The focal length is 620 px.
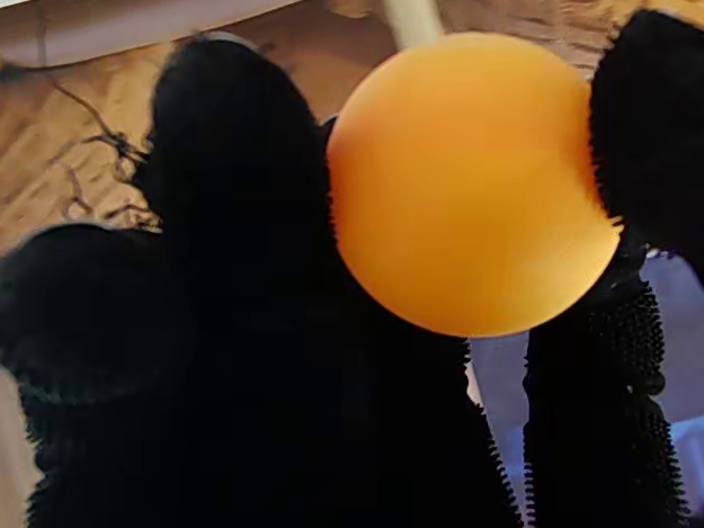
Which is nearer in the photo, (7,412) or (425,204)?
(425,204)

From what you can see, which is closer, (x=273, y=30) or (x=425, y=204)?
(x=425, y=204)

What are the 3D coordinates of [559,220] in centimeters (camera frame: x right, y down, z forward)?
(3.0, -0.6, 8.6)

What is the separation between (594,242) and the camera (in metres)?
0.087

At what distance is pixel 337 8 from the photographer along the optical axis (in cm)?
47.8

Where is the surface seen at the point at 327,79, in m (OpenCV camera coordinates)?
(-0.017, -0.144, 0.481)

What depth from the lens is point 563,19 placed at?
1.439ft

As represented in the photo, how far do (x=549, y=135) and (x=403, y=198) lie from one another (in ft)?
0.075

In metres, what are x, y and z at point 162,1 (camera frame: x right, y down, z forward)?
(-0.137, -0.195, 0.472)

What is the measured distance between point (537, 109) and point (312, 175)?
0.034 meters

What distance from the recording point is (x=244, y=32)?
495 mm

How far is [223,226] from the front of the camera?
8.9 cm

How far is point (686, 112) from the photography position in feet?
0.220

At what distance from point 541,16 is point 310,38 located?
17.9 cm

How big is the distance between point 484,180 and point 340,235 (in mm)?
24

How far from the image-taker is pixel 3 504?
0.579 m

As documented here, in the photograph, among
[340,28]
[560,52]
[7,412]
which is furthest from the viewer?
[7,412]

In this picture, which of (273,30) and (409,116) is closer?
(409,116)

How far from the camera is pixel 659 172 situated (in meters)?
0.070

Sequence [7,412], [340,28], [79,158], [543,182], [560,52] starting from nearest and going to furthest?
[543,182]
[560,52]
[340,28]
[79,158]
[7,412]

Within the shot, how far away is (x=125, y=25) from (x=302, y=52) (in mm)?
133

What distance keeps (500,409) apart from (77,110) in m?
0.410

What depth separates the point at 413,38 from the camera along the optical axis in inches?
11.32
